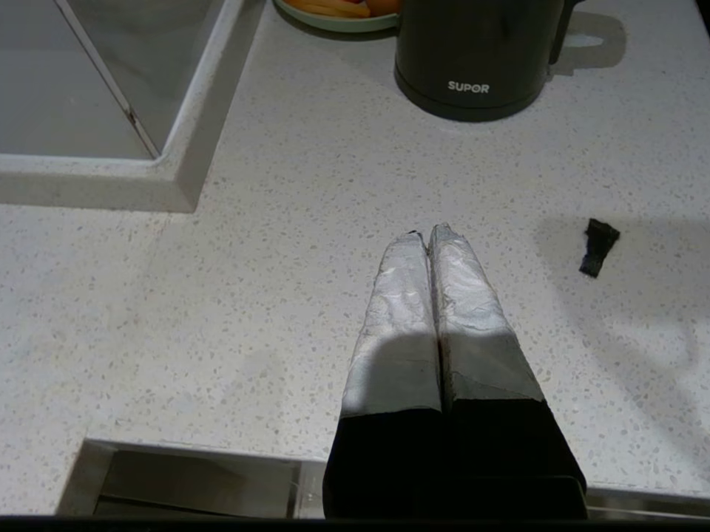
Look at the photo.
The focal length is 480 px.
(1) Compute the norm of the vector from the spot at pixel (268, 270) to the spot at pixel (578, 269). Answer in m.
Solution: About 0.232 m apart.
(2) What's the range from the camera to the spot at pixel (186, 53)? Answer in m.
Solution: Its depth is about 0.406 m.
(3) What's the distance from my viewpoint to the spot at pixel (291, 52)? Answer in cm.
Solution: That's 49.5 cm.
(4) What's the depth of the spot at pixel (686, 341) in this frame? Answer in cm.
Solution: It's about 31.2 cm away.
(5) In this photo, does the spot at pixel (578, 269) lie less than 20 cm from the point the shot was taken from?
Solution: no
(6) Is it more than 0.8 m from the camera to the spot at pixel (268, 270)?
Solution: no
